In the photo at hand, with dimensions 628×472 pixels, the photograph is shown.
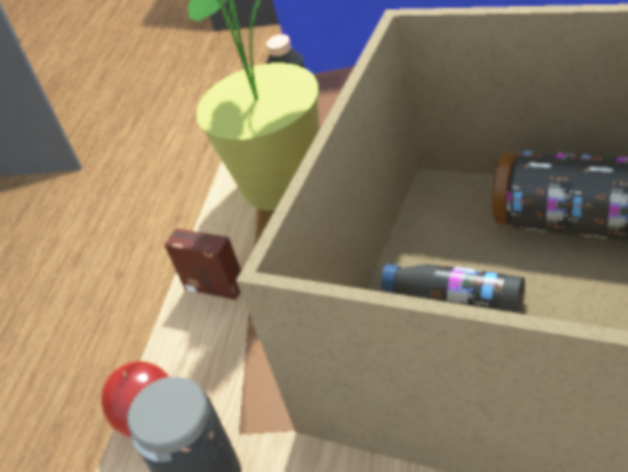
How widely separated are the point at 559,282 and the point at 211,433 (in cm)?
39.3

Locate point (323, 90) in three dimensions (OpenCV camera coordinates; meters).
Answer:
(0.014, -0.212, 1.221)

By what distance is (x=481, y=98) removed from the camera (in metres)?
0.944

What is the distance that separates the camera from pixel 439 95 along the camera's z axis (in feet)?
3.148

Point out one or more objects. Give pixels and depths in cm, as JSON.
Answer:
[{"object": "bottle", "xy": [456, 285], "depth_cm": 85.4}, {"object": "box", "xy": [204, 262], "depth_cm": 92.5}, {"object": "jar", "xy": [184, 444], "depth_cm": 69.8}]

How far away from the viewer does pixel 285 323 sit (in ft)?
2.247

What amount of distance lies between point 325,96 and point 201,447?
63.8 cm

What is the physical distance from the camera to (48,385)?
177.0 centimetres

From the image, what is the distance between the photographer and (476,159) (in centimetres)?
101.0

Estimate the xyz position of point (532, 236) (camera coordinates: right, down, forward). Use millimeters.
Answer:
(231, -1, 937)

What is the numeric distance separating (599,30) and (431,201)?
26.4 centimetres

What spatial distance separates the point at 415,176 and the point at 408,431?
1.288 ft

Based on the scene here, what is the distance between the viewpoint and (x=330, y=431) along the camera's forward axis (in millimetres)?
788

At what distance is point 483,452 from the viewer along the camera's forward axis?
71.6 cm

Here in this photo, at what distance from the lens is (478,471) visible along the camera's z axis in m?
0.740
